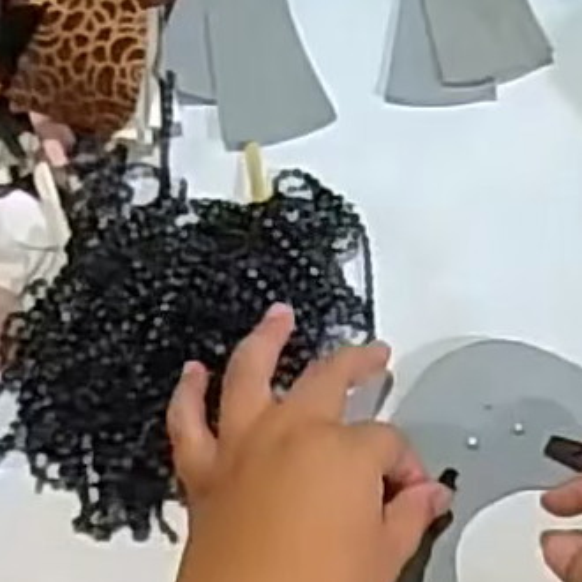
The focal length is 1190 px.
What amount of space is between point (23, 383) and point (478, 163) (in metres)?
0.218

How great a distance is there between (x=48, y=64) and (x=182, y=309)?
0.396 ft

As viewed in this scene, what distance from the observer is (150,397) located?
1.549ft

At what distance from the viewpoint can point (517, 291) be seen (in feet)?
1.667

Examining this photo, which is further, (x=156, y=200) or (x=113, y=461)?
(x=156, y=200)

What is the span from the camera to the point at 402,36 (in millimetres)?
553

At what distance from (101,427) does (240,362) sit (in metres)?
0.067

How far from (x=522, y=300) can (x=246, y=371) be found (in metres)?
0.134

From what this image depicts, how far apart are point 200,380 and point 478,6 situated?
0.753 ft

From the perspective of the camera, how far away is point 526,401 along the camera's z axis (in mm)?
480

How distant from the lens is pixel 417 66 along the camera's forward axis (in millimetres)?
546

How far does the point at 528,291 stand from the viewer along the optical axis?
19.97 inches

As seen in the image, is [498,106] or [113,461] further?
[498,106]

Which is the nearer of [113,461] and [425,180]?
[113,461]

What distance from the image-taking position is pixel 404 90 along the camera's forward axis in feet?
1.782

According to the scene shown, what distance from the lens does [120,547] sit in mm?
482

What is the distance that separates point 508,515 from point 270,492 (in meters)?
0.111

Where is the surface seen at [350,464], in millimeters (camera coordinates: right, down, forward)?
(21, 61, 419)

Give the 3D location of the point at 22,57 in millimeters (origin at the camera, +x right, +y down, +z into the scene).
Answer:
(-111, -97, 501)

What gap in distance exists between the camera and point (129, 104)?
1.724 ft

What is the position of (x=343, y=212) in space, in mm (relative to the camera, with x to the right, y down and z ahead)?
(23, -34, 521)
